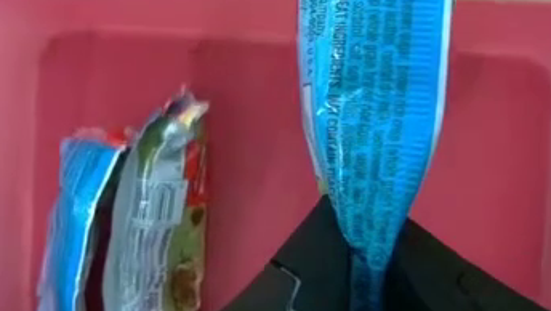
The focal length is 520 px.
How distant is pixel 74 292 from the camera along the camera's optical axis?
205 millimetres

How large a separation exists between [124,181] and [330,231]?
134 mm

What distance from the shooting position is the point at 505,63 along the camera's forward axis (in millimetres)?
231

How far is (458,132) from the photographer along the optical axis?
0.766 ft

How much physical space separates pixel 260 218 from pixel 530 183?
0.126 metres

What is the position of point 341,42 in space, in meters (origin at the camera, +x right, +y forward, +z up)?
(0.010, 0.080, 0.018)

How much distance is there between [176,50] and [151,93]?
23mm

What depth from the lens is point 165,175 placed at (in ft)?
0.669

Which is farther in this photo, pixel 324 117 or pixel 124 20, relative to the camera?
pixel 124 20

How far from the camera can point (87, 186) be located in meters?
0.200

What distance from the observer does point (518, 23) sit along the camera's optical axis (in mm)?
229

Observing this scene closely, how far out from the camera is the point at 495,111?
0.233 m

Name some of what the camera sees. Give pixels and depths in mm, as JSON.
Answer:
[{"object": "blue granola bar", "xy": [374, 26], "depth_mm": 78}]

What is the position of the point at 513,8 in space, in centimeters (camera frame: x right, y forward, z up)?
(10.9, 22.8, 6.7)

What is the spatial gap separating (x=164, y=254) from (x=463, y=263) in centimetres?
16.0

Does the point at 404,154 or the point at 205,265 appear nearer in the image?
the point at 404,154

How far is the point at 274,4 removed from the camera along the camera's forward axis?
23.1cm
